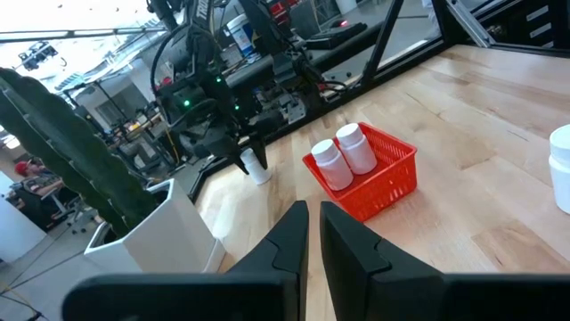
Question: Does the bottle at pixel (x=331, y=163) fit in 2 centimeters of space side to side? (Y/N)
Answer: N

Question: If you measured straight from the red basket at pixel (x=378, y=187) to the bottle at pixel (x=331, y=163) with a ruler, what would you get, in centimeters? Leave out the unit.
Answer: 7.9

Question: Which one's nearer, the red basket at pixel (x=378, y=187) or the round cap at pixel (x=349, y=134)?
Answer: red basket

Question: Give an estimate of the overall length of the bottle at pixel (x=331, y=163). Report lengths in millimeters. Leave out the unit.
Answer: 75

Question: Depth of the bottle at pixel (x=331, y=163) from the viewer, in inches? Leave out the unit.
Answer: 15.8

